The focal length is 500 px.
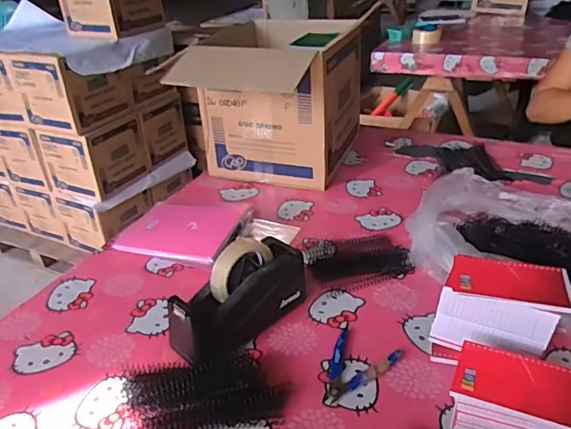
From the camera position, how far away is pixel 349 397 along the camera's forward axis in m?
0.610

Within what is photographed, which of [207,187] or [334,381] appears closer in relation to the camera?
[334,381]

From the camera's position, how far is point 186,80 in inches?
40.53

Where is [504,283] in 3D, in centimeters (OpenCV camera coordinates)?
(27.4, 8.6, 62.0)

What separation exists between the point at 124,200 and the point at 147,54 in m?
0.700

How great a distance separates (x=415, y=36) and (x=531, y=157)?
58.54 inches

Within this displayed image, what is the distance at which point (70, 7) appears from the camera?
2.317m

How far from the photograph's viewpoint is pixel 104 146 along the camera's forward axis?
7.226 ft

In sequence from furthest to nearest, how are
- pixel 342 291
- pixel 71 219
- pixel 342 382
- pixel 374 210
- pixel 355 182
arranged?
pixel 71 219, pixel 355 182, pixel 374 210, pixel 342 291, pixel 342 382

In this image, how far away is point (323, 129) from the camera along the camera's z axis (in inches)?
40.68

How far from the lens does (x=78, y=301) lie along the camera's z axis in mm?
823

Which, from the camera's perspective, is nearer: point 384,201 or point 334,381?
point 334,381

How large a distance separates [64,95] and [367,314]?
179.6 centimetres

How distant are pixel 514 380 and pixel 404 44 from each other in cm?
223.5

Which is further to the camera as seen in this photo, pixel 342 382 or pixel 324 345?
pixel 324 345

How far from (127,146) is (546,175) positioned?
72.64 inches

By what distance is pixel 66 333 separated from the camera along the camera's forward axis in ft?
2.472

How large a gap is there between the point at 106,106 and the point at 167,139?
45.2 centimetres

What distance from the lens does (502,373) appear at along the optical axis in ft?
1.802

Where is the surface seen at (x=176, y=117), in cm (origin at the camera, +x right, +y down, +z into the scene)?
(-59.2, -52.7, 271.4)

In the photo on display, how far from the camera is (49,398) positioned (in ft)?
2.131

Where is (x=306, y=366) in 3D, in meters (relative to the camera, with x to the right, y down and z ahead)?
(0.028, 0.202, 0.660)

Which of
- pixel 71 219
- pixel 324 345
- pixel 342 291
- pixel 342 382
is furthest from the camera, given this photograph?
pixel 71 219
